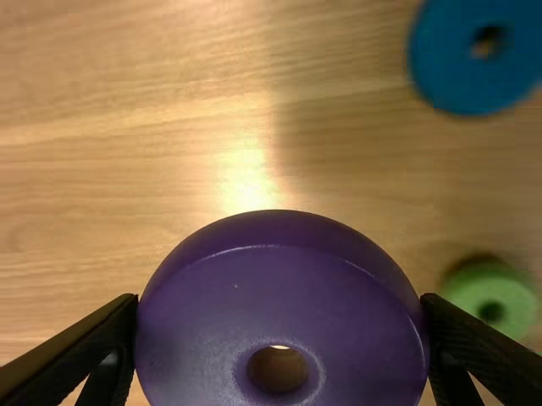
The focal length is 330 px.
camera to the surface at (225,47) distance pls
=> 18.0 centimeters
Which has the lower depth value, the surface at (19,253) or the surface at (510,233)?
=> the surface at (510,233)
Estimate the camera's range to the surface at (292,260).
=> 7.0 centimeters
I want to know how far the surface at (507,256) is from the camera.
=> 20.1 centimeters
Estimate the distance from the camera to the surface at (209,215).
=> 21.6 centimeters
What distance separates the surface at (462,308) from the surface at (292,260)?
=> 17.3 centimeters
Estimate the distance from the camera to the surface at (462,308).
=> 19.5 centimeters
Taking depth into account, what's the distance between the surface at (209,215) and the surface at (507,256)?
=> 18.7 centimeters
